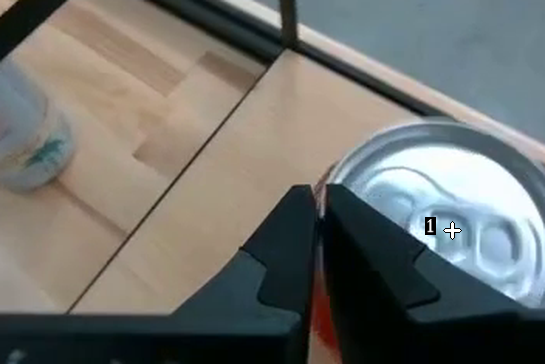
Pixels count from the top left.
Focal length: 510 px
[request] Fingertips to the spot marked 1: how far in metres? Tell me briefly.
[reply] The separation between the fingertips and the spot marked 1 measures 0.031 m.
